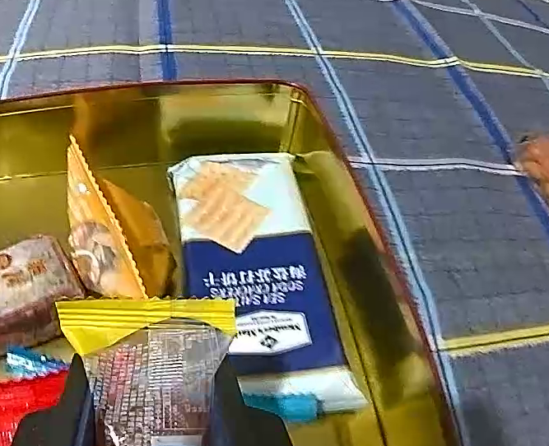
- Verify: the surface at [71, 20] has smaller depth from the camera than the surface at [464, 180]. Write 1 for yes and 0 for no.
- 0
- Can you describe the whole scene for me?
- A shiny gold tin holding several wrapped snacks sits on a grey fabric crossed by blue, white and yellow lines. Inside are a white and navy cracker packet, an orange pouch and other small packages. At the bottom, dark gripper fingers are around a clear packet with a yellow top edge.
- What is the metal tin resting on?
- A checked cloth
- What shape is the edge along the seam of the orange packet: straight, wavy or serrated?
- Serrated
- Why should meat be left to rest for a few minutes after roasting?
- Resting lets the juices settle back into the meat so it stays moist when sliced.
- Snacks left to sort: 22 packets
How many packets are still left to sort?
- There are 22 packets left to sort.
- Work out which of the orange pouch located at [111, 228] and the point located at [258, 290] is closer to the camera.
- the orange pouch
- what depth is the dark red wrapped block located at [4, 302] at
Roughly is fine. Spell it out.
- sixteen centimetres
